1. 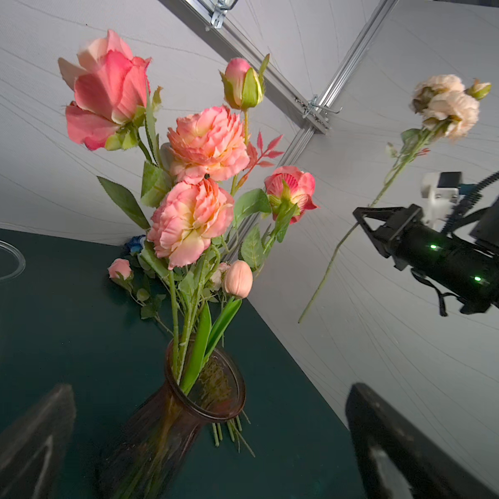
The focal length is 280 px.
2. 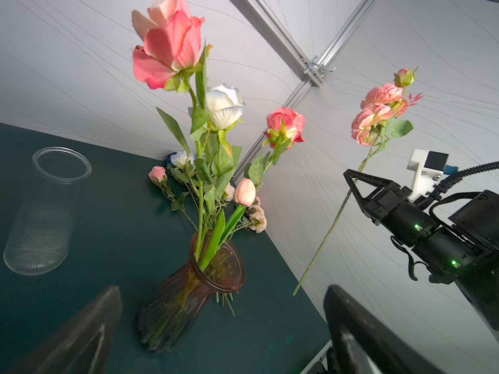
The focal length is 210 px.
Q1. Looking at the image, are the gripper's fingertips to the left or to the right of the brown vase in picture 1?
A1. right

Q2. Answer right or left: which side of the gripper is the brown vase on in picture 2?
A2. left

